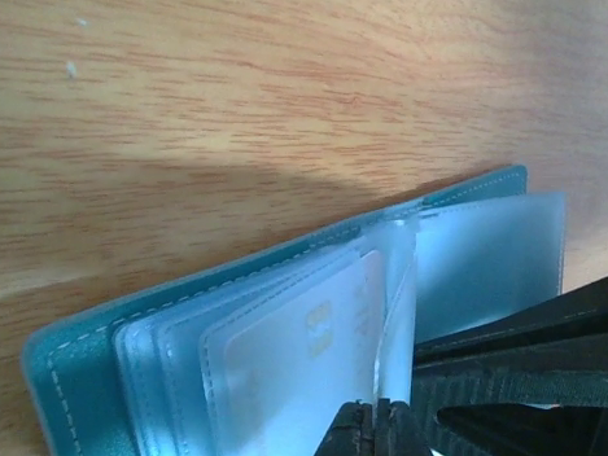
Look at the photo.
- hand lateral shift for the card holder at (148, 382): 4.2 cm to the left
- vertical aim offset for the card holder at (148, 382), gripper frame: 0.9 cm up
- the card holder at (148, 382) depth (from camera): 9.4 cm
